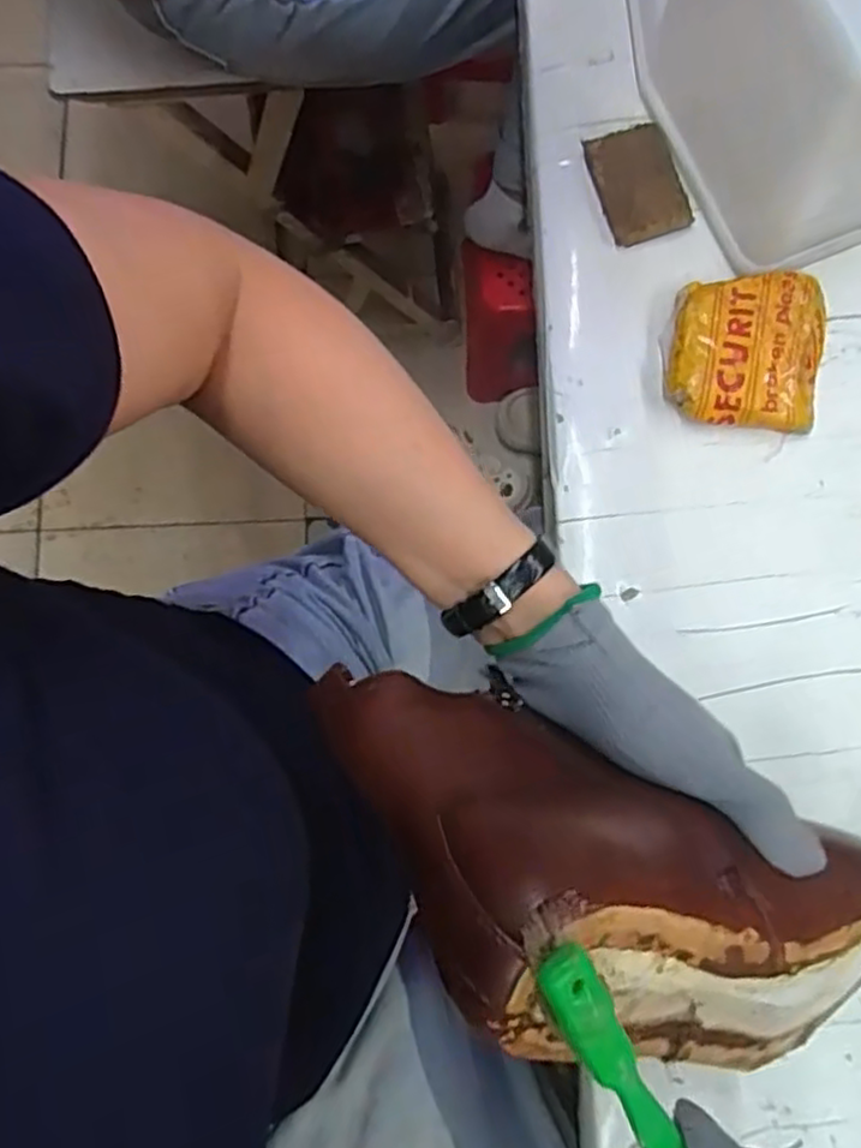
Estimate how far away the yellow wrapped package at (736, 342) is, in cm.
47.0
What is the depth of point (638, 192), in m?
0.479
